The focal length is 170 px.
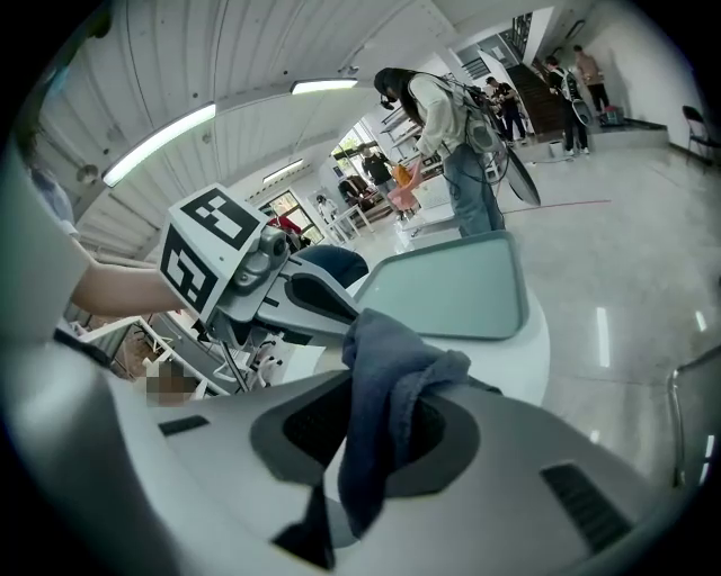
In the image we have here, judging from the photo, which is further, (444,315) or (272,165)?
(272,165)

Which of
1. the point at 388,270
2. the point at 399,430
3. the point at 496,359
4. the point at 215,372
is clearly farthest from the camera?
the point at 215,372

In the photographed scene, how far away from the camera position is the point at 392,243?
8.530ft

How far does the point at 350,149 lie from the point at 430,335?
531.2cm

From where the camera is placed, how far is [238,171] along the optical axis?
8.070ft

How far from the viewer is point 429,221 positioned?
121.1 cm

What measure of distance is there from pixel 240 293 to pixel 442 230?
1397 mm

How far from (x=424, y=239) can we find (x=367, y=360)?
1.414 m

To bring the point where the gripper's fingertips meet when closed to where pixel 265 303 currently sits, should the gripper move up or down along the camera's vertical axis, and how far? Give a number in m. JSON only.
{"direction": "up", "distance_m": 0.041}

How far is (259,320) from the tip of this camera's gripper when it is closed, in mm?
81

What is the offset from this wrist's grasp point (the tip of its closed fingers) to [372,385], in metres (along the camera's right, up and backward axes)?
(0.010, 0.002, 0.026)

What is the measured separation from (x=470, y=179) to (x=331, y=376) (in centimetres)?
112.6

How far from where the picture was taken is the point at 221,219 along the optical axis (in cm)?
9.3

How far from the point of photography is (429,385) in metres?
0.070

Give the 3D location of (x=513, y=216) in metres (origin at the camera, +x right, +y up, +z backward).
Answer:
(1.481, 0.709, -1.331)

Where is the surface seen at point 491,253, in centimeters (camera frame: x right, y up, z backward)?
(22.4, 5.9, -26.2)

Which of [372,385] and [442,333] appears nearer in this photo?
[372,385]

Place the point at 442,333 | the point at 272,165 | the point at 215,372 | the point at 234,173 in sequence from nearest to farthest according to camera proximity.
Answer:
the point at 442,333 < the point at 215,372 < the point at 234,173 < the point at 272,165

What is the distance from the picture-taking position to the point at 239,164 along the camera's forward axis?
2318mm

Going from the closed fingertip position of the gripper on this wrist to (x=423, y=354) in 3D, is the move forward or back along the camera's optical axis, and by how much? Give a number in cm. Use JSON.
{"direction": "back", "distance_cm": 2.1}

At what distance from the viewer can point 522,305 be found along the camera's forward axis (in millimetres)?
160

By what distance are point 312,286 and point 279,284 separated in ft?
0.119

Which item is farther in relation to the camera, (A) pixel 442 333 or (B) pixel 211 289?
(A) pixel 442 333

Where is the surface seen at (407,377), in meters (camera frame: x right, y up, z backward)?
(0.019, -0.043, -0.074)

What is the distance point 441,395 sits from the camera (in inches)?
2.50

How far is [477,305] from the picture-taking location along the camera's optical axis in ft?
0.694
